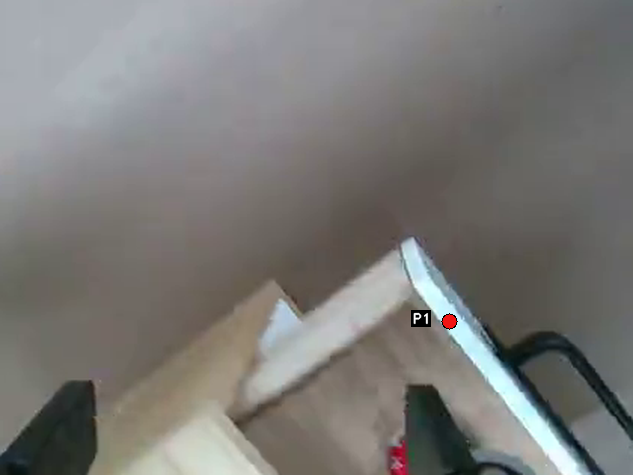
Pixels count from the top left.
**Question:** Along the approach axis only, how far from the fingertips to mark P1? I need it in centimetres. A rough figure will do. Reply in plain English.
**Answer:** 13 cm or so.

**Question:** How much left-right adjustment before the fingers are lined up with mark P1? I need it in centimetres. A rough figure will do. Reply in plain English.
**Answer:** It's 9 cm right.

